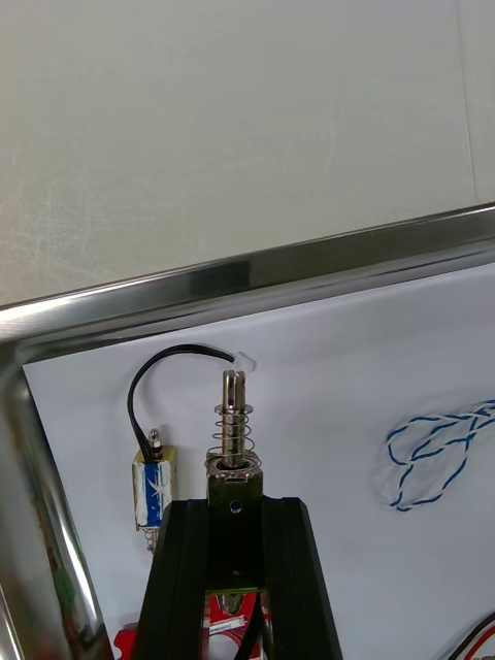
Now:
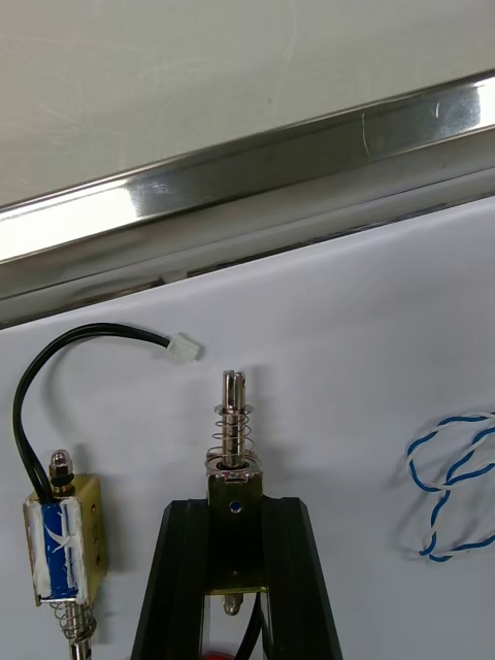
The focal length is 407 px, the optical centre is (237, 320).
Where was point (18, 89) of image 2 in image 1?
[134, 175]
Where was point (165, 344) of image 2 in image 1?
[231, 360]
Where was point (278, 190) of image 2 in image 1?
[322, 275]
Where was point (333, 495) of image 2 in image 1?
[335, 465]
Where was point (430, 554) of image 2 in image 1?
[397, 506]
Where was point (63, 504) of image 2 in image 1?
[159, 465]
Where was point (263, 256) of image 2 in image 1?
[299, 303]
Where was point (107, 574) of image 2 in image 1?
hidden
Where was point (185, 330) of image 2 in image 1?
[243, 350]
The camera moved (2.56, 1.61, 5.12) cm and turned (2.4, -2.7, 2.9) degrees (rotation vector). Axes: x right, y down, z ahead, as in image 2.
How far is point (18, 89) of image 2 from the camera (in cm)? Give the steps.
In image 1: (134, 175)
Lens distortion: small
Corrected for the turn = (134, 175) rotated by (-2.4, 2.7, -2.9) degrees = (149, 200)
Shift in x = 149 - 18 = 131 px
Pixels from centre = 149 - 237 = -88 px
Depth = (focal length · move right - pixels from centre · move ahead) / shift = (407 · 2.56 - (-88) · 5.12) / 131 = (1041.92 - (-450.56)) / 131 = 1492.48 / 131 = 11.4 cm
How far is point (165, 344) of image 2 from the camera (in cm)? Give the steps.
In image 1: (231, 360)
Lens distortion: small
Corrected for the turn = (231, 360) rotated by (-2.4, 2.7, -2.9) degrees = (253, 377)
Shift in x = 253 - 165 = 88 px
Pixels from centre = 253 - 237 = 16 px
Depth = (focal length · move right - pixels from centre · move ahead) / shift = (407 · 2.56 - 16 · 5.12) / 88 = (1041.92 - 81.92) / 88 = 960 / 88 = 10.9 cm
